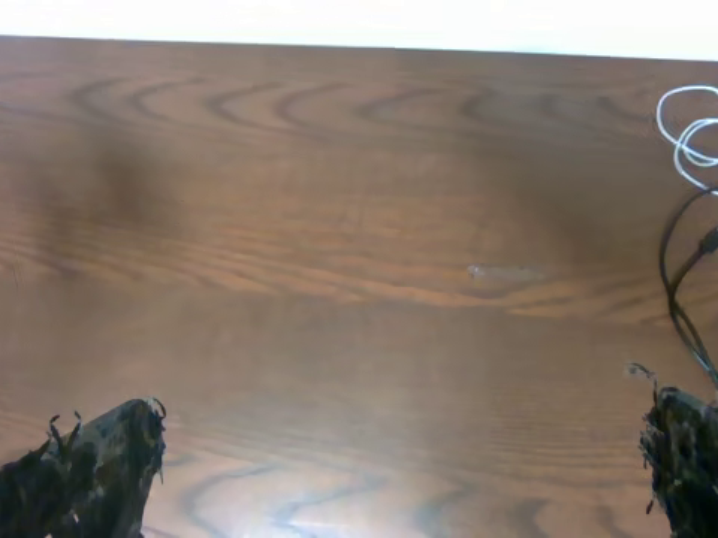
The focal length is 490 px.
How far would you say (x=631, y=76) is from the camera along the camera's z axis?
59.2cm

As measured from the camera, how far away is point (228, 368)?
536mm

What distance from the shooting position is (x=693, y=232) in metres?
0.52

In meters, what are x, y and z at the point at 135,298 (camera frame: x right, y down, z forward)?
(-0.256, 0.034, 0.575)

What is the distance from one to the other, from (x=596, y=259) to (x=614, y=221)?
52mm

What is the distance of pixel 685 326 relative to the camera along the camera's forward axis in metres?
0.49

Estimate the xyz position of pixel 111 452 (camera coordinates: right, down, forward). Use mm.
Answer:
(-39, 29, 79)

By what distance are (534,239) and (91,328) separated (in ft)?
1.68

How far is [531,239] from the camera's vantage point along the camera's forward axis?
0.54 metres

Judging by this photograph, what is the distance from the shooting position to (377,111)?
618 mm

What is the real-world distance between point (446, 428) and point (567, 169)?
13.03 inches

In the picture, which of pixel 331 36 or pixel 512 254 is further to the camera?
pixel 331 36

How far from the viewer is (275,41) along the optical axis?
670mm

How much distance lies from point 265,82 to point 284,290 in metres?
0.29

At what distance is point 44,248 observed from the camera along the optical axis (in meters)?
0.61

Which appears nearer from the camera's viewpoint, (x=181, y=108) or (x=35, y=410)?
(x=35, y=410)

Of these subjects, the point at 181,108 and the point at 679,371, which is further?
the point at 181,108

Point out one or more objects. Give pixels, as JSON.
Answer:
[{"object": "white wall", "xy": [364, 18]}, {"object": "white cable", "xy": [708, 135]}]
